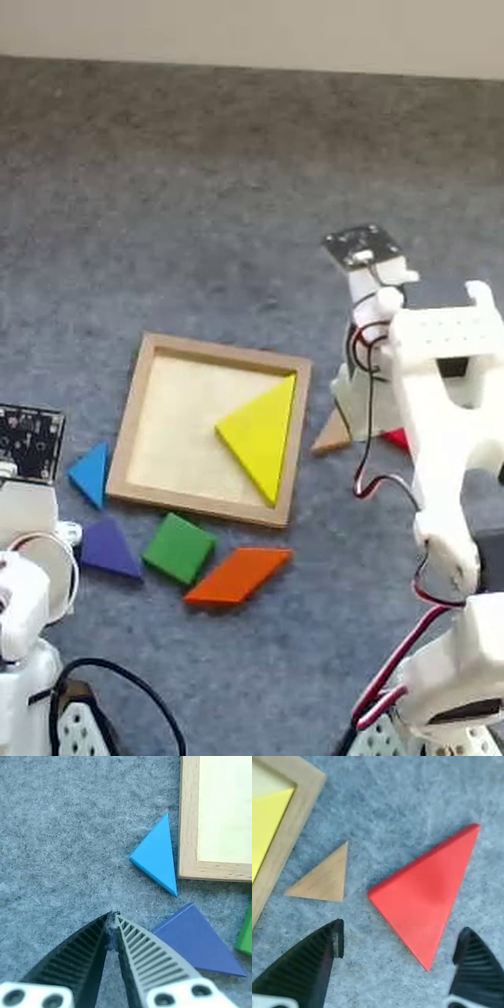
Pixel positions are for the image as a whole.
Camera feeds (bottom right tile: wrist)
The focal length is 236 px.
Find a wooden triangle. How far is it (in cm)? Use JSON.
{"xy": [324, 880], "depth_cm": 13.5}
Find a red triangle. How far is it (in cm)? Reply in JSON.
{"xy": [423, 897], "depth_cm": 13.2}
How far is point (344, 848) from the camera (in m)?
0.13
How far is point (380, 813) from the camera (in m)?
0.12
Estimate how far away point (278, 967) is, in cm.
8.7
